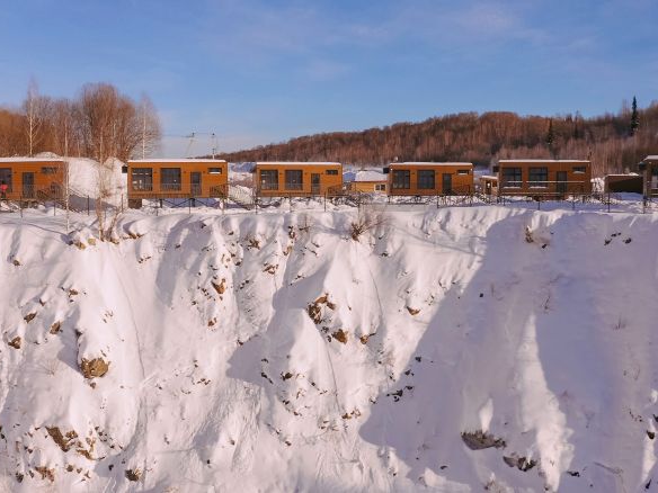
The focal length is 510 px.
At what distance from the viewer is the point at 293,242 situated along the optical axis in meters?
26.8

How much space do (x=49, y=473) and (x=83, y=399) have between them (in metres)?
2.84

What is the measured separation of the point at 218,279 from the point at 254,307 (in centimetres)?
245

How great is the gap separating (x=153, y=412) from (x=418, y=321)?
39.1 ft

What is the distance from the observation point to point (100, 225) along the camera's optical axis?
2770cm

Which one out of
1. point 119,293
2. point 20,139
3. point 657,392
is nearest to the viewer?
point 657,392

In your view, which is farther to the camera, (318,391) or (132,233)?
(132,233)

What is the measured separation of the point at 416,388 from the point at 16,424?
16.1 metres

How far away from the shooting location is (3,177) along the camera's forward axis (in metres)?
41.5

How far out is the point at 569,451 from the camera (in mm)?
17769

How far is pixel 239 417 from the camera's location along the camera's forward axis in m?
20.8

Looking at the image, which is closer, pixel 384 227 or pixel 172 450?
pixel 172 450

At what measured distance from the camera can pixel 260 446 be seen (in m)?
19.9

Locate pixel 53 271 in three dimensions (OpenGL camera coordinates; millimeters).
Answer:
(-13227, -1227, -25629)

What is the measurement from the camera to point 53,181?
41276mm

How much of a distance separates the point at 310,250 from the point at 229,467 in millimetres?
10969

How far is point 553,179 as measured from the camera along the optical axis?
41.1 metres

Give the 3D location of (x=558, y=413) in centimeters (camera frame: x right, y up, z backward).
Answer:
(879, -642, -1877)

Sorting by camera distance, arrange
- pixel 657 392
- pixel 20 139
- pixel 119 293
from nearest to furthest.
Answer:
1. pixel 657 392
2. pixel 119 293
3. pixel 20 139

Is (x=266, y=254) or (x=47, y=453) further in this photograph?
(x=266, y=254)

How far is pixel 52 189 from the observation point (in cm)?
4092

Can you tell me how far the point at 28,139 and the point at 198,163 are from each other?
129 feet

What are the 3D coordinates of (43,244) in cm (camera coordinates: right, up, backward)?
(-1449, 8, -2711)
